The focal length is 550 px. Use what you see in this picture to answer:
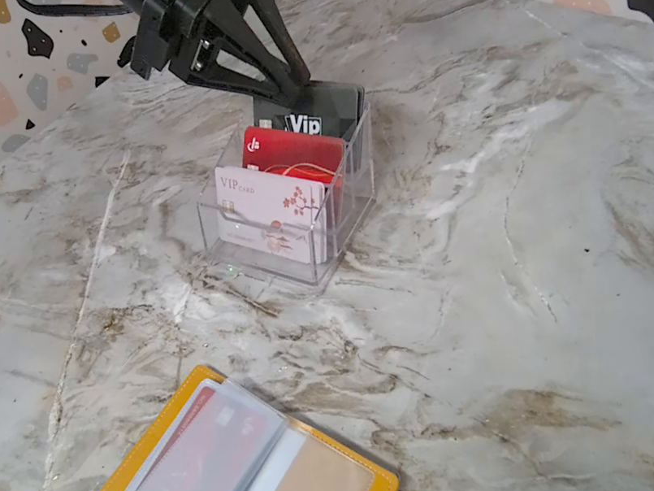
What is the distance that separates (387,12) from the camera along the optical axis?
0.589m

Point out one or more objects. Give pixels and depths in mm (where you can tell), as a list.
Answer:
- white card (270, 211): 393 mm
- clear acrylic stand (340, 221)
- red card (293, 151): 396 mm
- reddish card (183, 469): 304 mm

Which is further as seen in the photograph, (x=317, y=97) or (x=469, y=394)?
(x=317, y=97)

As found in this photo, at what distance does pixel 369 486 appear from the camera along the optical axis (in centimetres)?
27.7

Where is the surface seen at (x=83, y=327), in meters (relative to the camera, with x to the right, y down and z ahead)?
(-0.193, 0.061, 0.417)

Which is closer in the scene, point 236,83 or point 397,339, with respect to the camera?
point 397,339

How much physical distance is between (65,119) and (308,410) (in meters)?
0.486

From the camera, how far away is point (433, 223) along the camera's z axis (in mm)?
393

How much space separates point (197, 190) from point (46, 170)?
0.679 feet

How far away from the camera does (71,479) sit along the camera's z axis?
1.091ft

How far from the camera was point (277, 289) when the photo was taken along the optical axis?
391 millimetres

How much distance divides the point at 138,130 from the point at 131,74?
11.7 centimetres

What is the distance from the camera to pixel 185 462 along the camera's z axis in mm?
305

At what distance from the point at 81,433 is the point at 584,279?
336 millimetres

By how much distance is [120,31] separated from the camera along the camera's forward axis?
73.1 centimetres

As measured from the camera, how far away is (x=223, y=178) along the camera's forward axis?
407 mm

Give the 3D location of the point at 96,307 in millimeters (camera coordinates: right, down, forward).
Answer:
(-186, 48, 428)
